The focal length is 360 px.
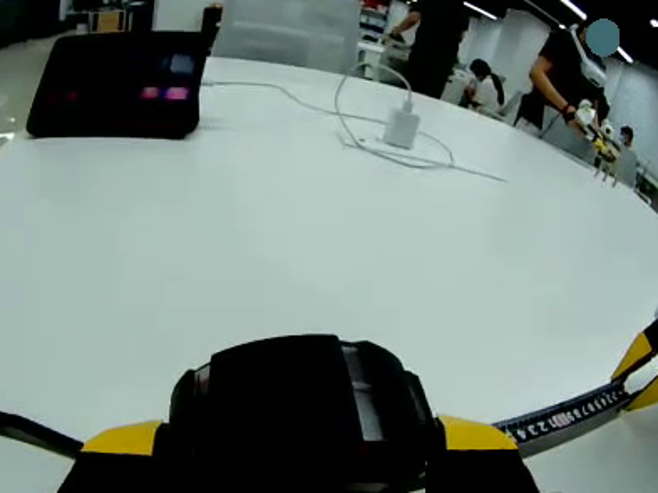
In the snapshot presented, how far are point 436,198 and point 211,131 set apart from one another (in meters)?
0.288

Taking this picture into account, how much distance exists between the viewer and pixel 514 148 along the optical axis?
85.0 centimetres

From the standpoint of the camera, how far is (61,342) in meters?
0.150

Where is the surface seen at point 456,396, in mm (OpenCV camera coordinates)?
(78, 89, 191)

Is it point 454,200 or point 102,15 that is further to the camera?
point 102,15

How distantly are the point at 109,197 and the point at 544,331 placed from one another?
39.4 cm

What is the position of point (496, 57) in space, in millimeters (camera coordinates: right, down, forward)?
(3132, -3486, 5363)

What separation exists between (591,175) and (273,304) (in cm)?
139.0

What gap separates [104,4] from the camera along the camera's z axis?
3.526m

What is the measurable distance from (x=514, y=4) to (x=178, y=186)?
7.081m

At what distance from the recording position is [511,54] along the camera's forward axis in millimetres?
5085

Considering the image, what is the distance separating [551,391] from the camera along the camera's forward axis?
0.678 ft

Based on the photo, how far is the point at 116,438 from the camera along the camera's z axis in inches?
3.06

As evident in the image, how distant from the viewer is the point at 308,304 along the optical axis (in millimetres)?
225

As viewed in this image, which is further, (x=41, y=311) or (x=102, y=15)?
(x=102, y=15)

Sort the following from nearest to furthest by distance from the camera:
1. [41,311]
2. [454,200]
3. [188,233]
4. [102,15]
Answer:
1. [41,311]
2. [188,233]
3. [454,200]
4. [102,15]

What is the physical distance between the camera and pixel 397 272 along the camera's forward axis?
27.4 cm

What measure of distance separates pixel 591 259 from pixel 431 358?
39.1 centimetres

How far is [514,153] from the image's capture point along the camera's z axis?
783mm

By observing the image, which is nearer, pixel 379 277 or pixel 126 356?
pixel 126 356

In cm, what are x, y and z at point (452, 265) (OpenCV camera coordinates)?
(11.0, 1.6, 30.1)

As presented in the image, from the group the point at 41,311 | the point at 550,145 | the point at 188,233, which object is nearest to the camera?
the point at 41,311

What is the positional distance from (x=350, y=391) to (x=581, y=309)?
1.138 ft
